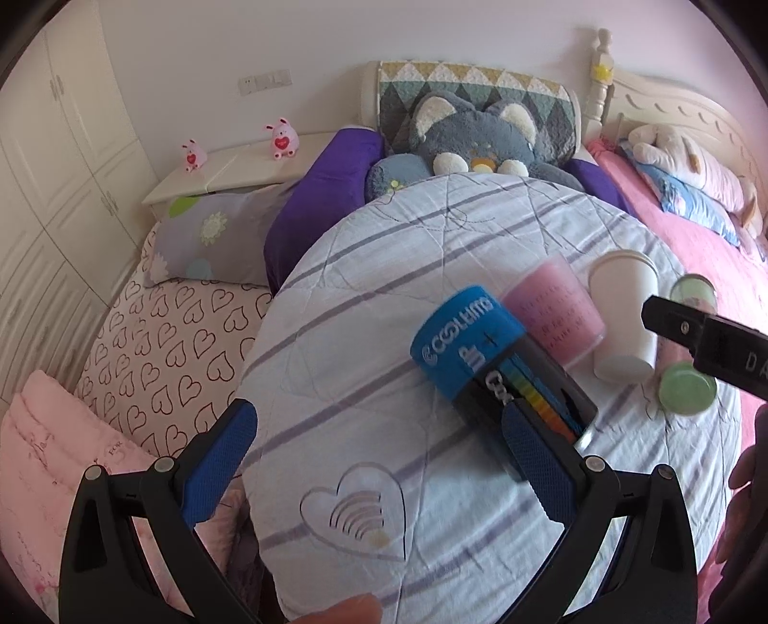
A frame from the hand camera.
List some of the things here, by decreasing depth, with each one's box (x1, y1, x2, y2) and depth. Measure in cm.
- pink pig figurine: [182, 139, 208, 172]; 104.7 cm
- pink pig figurine: [264, 118, 300, 160]; 92.5 cm
- gray floral pillow: [145, 182, 297, 287]; 81.7 cm
- gray plush toy: [366, 92, 584, 201]; 69.6 cm
- purple cushion: [264, 128, 384, 295]; 61.9 cm
- purple cushion: [563, 158, 637, 218]; 60.5 cm
- pink cup: [501, 253, 606, 369]; 16.8 cm
- blue and black canister: [410, 286, 598, 444]; 14.5 cm

